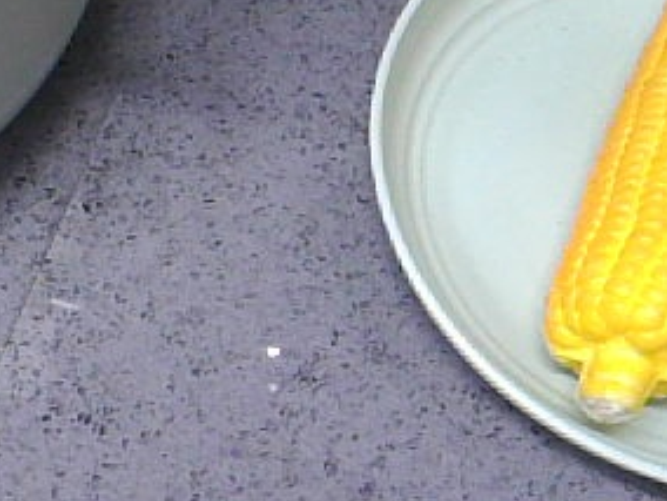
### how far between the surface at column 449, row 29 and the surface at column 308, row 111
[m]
0.05 metres

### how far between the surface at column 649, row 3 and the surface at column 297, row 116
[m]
0.12 metres

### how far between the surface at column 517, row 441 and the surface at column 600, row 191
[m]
0.07 metres

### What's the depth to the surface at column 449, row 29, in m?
0.37 metres

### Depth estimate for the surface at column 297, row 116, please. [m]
0.37 metres

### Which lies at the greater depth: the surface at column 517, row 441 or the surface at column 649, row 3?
the surface at column 649, row 3

